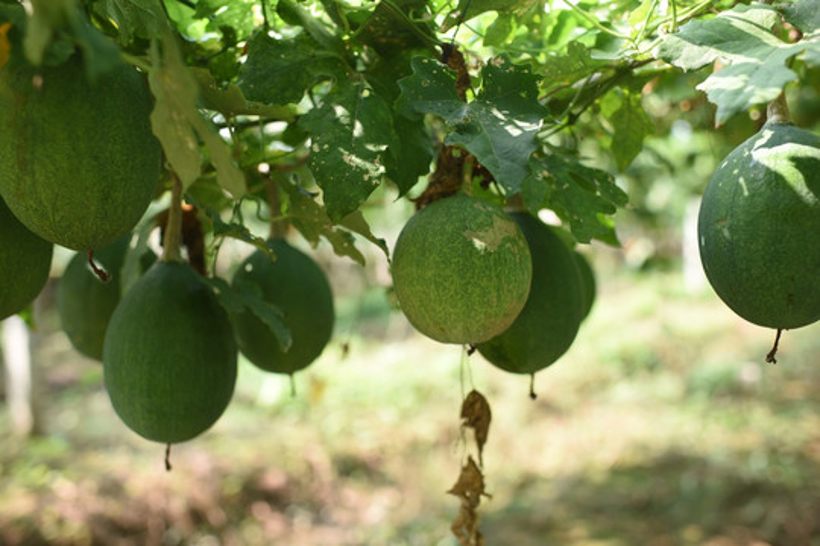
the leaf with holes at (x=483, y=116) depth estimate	0.69 meters
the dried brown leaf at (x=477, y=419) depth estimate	0.82 meters
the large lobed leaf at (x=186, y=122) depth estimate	0.60 meters
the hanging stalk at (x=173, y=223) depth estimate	0.84 meters
